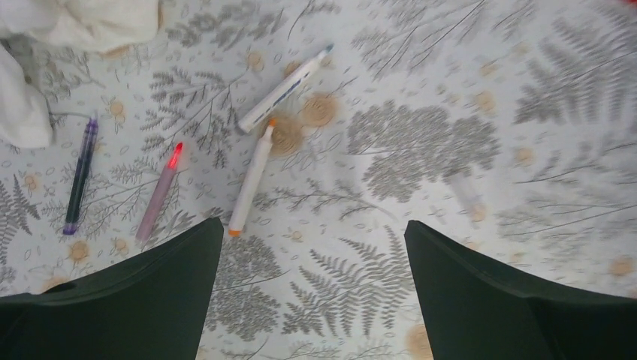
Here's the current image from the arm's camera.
Question: Measuring in pixels up from the bottom edge of the photo, is the blue-ended pen at pixel (83, 168) at a greater height than the red-ended pen at pixel (144, 229)?
[a] yes [b] no
Answer: a

Question: Zoomed in at the bottom of this image and scrolling up, which of the red-ended pen at pixel (144, 229) or the blue-ended pen at pixel (83, 168) comes into view first?
[a] the red-ended pen [b] the blue-ended pen
Answer: a

